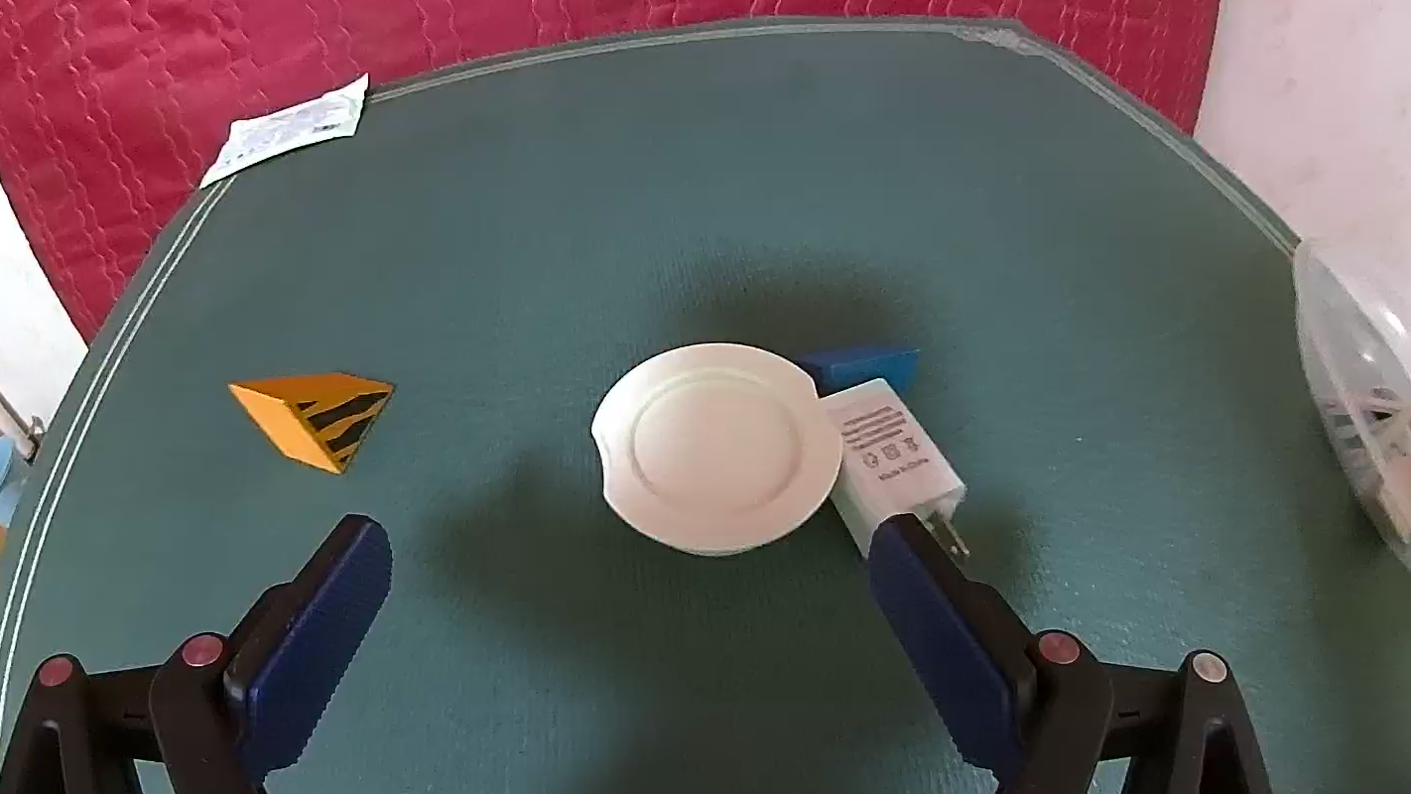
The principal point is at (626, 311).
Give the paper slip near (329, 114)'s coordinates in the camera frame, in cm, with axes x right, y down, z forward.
(-24.6, -18.6, 42.4)
